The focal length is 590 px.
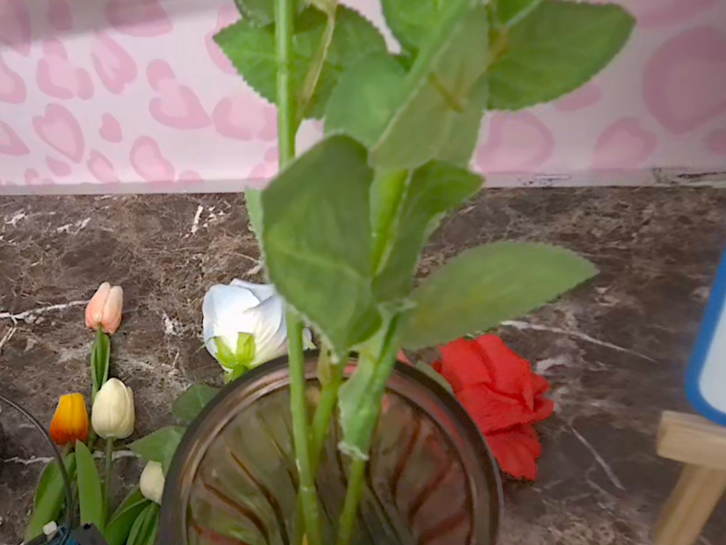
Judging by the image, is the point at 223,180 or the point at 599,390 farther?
the point at 223,180

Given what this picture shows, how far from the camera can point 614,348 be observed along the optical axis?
45.5 cm

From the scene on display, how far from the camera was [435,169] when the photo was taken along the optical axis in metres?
0.15

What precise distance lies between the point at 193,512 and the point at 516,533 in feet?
0.83

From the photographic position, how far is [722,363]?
31.4 centimetres

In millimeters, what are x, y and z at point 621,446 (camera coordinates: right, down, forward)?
(148, 102, 408)

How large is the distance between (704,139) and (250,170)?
382 millimetres

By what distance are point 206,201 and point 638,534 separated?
18.17 inches

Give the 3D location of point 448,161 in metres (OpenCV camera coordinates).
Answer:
(0.016, -0.022, 0.146)

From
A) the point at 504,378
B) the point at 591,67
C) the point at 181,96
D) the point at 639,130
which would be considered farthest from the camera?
the point at 181,96

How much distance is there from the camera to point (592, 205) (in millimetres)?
547

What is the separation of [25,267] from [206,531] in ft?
1.81

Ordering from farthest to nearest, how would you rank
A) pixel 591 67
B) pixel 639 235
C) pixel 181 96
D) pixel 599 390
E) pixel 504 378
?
1. pixel 181 96
2. pixel 639 235
3. pixel 599 390
4. pixel 504 378
5. pixel 591 67

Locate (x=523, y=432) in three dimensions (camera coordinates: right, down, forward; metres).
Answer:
(0.093, 0.094, 0.399)

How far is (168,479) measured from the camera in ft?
0.58

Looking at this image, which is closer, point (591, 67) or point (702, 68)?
point (591, 67)

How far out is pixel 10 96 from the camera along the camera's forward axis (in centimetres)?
65.8

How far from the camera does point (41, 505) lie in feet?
1.26

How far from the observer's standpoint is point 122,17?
0.57m

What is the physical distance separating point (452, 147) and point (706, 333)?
0.707 ft

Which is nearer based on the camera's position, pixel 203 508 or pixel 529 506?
pixel 203 508

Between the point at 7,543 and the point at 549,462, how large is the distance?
393 mm

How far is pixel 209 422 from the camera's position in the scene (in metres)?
0.19
